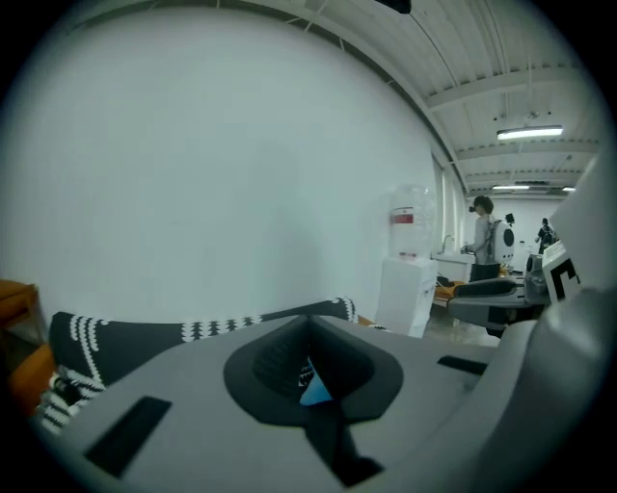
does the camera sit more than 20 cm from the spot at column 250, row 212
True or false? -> True.
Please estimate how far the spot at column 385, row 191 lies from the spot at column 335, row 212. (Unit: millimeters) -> Around 513 mm.
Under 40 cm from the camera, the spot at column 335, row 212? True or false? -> False.
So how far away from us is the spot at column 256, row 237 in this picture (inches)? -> Around 22.0 in.
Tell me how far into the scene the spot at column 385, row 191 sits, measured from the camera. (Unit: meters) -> Around 0.953 m.
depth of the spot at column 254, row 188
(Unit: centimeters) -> Around 53.9 cm.
